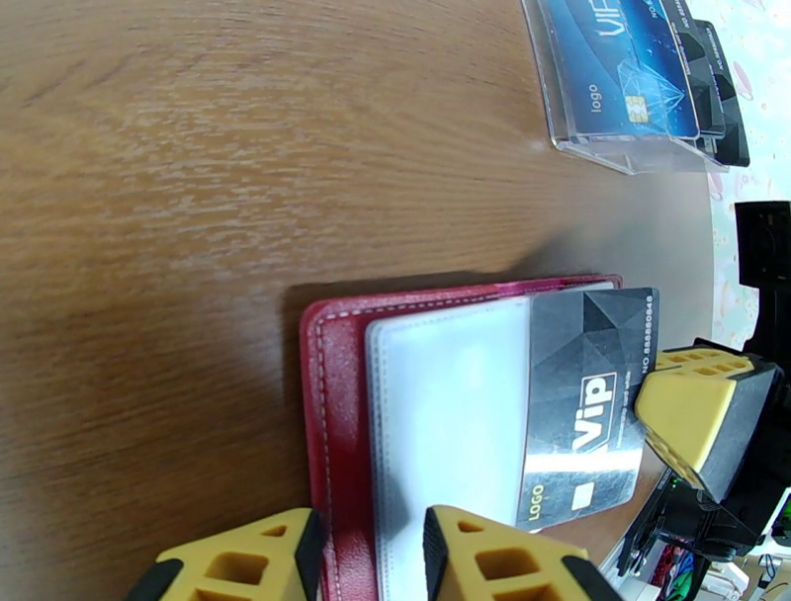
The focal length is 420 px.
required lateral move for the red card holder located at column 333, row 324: Left
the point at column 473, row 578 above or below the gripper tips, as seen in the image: Below
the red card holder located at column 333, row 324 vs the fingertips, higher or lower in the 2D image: Higher
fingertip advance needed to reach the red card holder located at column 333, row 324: 2 centimetres
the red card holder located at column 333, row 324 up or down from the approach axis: Up
